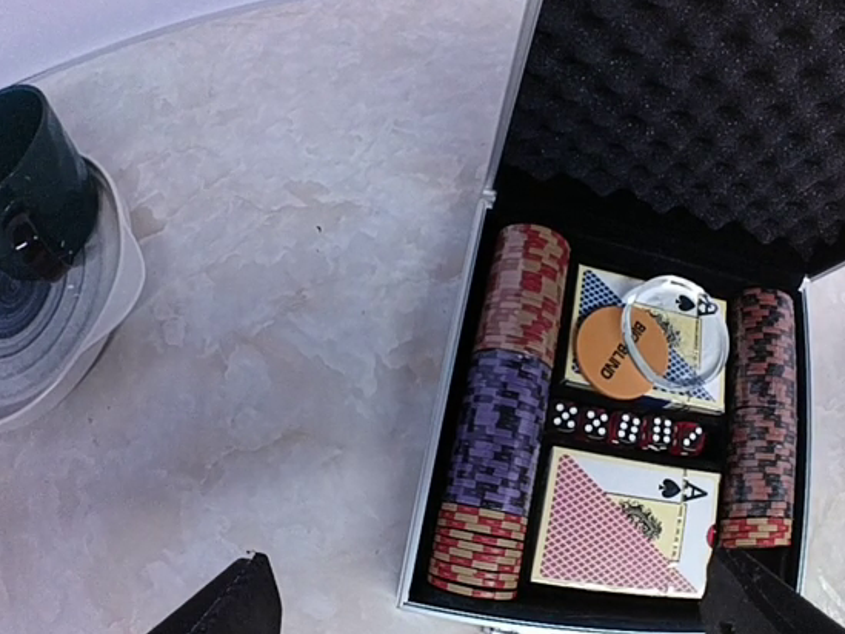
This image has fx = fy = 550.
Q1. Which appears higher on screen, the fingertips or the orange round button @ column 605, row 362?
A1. The orange round button @ column 605, row 362.

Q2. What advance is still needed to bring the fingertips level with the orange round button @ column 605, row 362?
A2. 6.5 inches.

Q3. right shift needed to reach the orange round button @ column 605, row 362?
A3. Yes.

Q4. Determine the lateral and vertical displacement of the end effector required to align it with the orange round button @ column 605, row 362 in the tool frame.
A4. Right by 2.4 inches, down by 1.8 inches.

